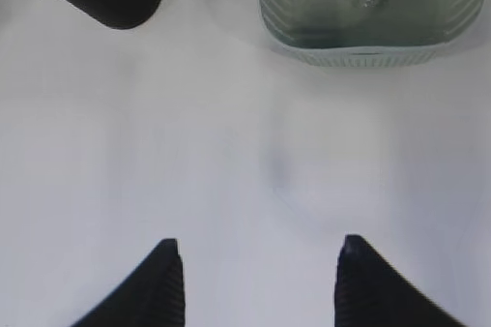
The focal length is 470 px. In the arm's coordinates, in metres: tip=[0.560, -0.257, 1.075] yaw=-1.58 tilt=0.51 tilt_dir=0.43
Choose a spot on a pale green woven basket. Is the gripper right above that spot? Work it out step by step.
Pale green woven basket: at (438, 2)
Where the gripper would land: (328, 189)
Offset right in the picture ≈ 0.091 m
Offset up in the picture ≈ 0.153 m
Picture right, in the arm's axes = (cos(yaw), sin(yaw)) = (cos(-1.58), sin(-1.58)) = (-0.009, -1.000)
Picture up, in the arm's axes = (-sin(yaw), cos(yaw)) = (1.000, -0.009)
Move = offset right * picture right + offset up * picture up = 0.091 * (-0.009, -1.000) + 0.153 * (1.000, -0.009) = (0.152, -0.092) m
New position = tip + move = (0.560, -0.257) + (0.152, -0.092) = (0.712, -0.349) m
Length of the move = sqrt(0.152^2 + (-0.092)^2) = 0.178 m
Lined up (within 0.02 m)? 0.178 >= 0.02, so no
